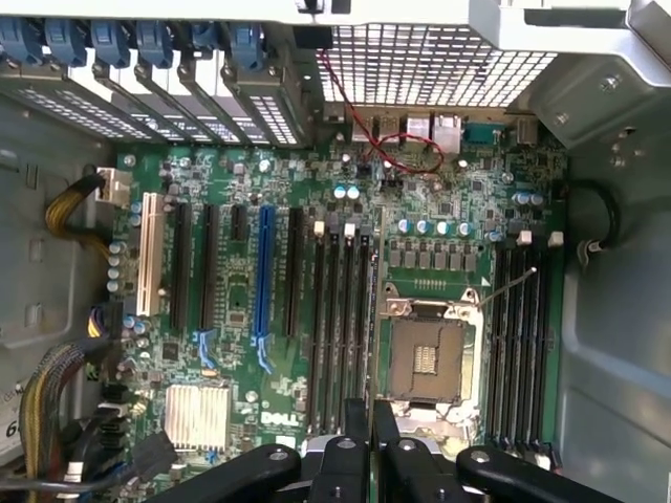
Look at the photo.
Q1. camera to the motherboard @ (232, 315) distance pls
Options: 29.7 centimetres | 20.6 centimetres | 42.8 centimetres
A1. 29.7 centimetres

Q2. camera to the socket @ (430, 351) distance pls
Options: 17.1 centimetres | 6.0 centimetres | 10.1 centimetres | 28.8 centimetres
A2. 28.8 centimetres

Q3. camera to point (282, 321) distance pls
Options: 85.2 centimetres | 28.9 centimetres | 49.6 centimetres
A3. 28.9 centimetres

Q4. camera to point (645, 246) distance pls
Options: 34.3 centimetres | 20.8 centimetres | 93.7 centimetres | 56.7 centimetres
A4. 20.8 centimetres

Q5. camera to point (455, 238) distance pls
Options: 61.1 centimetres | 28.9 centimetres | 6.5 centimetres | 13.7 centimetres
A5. 28.9 centimetres

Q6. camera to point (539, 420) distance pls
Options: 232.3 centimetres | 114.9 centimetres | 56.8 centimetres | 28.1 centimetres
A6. 28.1 centimetres

